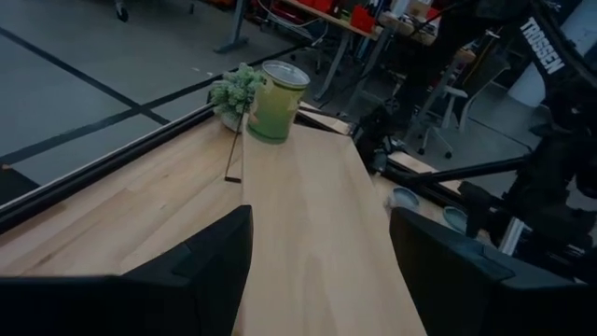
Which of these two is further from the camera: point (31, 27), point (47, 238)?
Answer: I'd go with point (31, 27).
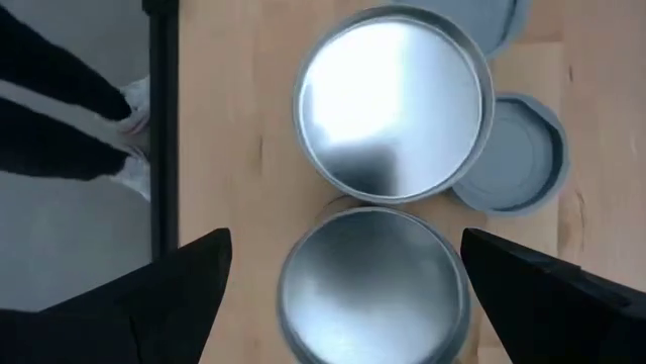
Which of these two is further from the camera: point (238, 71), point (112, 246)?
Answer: I'd go with point (112, 246).
